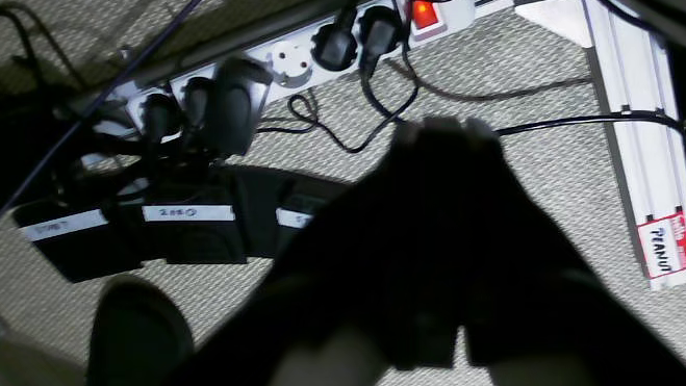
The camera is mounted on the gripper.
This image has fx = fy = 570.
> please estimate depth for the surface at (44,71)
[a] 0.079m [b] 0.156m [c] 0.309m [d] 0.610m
[d]
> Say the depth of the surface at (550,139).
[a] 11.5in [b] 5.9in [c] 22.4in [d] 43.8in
[c]
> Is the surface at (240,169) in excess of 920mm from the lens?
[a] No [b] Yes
[a]
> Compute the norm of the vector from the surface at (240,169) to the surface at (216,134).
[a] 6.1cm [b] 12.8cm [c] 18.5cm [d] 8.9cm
[b]
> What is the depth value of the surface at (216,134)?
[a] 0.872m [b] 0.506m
[b]
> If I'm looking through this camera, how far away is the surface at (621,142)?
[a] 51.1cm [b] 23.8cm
[a]
